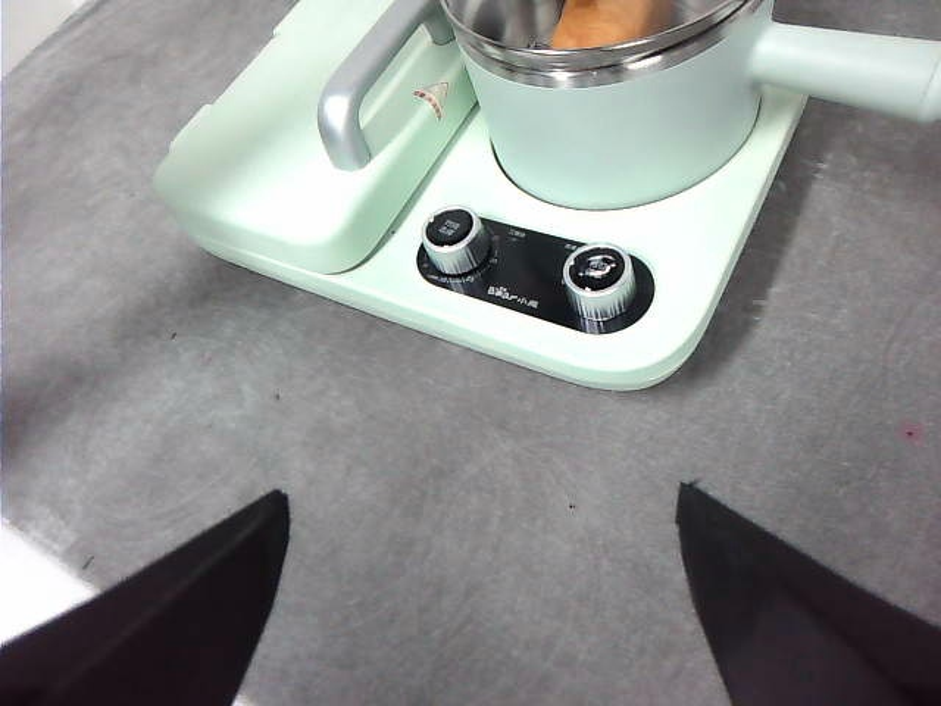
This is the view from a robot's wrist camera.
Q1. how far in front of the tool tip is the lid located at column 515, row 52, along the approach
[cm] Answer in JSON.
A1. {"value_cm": 21.9}

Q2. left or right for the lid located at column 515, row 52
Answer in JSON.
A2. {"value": "right"}

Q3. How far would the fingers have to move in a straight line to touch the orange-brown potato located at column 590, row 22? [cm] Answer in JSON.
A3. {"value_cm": 27.1}

